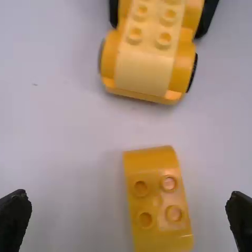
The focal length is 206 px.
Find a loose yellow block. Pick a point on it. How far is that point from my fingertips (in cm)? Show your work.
Where the fingertips would meet: pixel (127, 202), depth: about 9.5 cm
Loose yellow block: pixel (157, 199), depth: about 10.9 cm
Ahead = object depth - fingertip depth = 10.9 - 9.5 = 1.4 cm
Right of the fingertips: about 1.6 cm
Down from the fingertips: about 0.3 cm
Distance = sqrt(ahead^2 + right^2 + down^2) = sqrt(1.4^2 + 1.6^2 + 0.3^2) = 2.1 cm
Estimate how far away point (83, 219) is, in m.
0.13
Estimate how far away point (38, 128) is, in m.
0.14
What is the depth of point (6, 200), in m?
0.08
